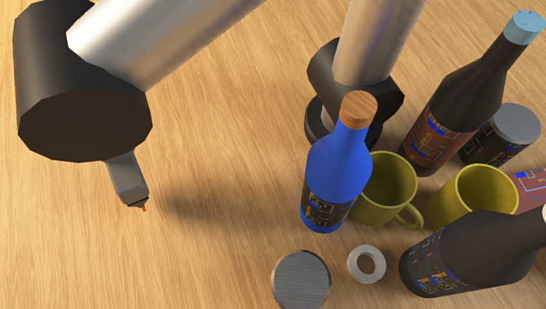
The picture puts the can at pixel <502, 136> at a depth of 0.490 meters.
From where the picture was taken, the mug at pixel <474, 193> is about 0.534 meters away.
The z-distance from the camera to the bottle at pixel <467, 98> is 0.404 meters.
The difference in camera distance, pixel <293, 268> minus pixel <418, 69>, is -0.275 meters.
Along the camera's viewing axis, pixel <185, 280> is 0.512 meters out.
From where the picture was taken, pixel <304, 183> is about 0.433 meters away.
